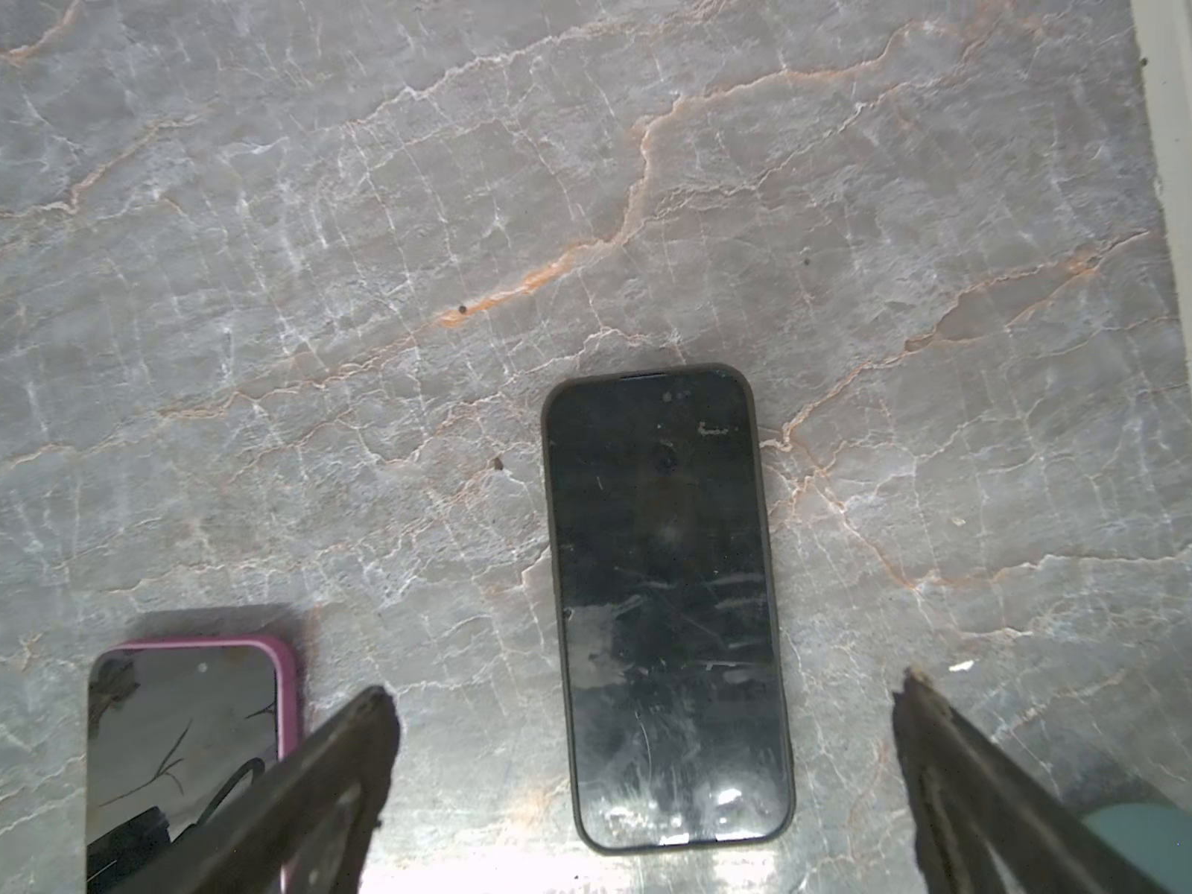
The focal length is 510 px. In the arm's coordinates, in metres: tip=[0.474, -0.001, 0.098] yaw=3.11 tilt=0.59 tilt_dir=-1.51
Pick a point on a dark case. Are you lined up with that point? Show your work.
Dark case: at (666, 612)
Going straight down, the gripper lands at: (650, 615)
Offset right in the picture ≈ 0.005 m
Offset up in the picture ≈ 0.001 m
Picture right, in the arm's axes = (cos(yaw), sin(yaw)) = (cos(3.11), sin(3.11)) = (-1.000, 0.032)
Picture up, in the arm's axes = (-sin(yaw), cos(yaw)) = (-0.032, -1.000)
Move = offset right × picture right + offset up × picture up = 0.005 × (-1.000, 0.032) + 0.001 × (-0.032, -1.000) = (-0.005, -0.001) m
New position = tip + move = (0.474, -0.001) + (-0.005, -0.001) = (0.469, -0.002) m
Distance to move = √((-0.005)² + (-0.001)²) = 0.005 m
Lined up (within 0.02 m)? 0.005 < 0.02, so yes
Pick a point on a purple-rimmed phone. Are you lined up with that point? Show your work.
Purple-rimmed phone: at (185, 735)
Going straight down, the gripper lands at: (650, 615)
Offset right in the picture ≈ -0.160 m
Offset up in the picture ≈ -0.038 m
Picture right, in the arm's axes = (cos(yaw), sin(yaw)) = (cos(3.11), sin(3.11)) = (-1.000, 0.032)
Picture up, in the arm's axes = (-sin(yaw), cos(yaw)) = (-0.032, -1.000)
Move = offset right × picture right + offset up × picture up = -0.160 × (-1.000, 0.032) + (-0.038) × (-0.032, -1.000) = (0.161, 0.033) m
New position = tip + move = (0.474, -0.001) + (0.161, 0.033) = (0.635, 0.032) m
Distance to move = √(0.161² + 0.033²) = 0.164 m
Lined up (within 0.02 m)? 0.164 ≥ 0.02, so no
